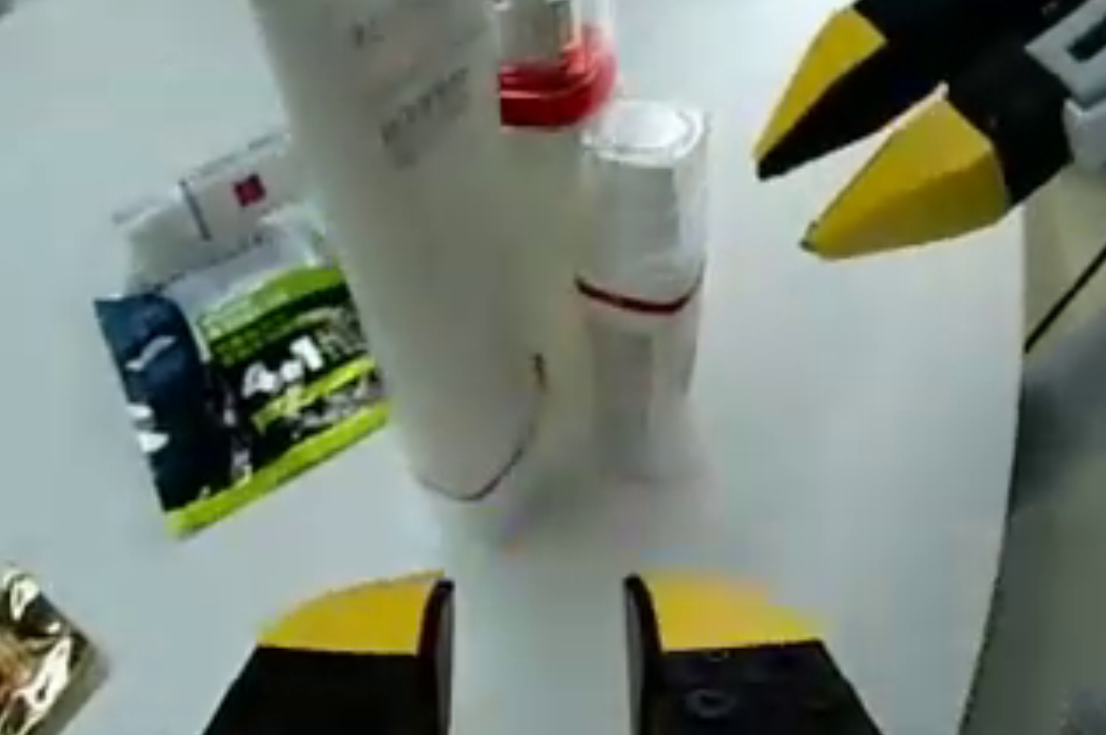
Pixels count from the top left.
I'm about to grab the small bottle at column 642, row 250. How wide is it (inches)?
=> 1.1 in.
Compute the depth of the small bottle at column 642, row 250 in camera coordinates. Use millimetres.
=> 166 mm.
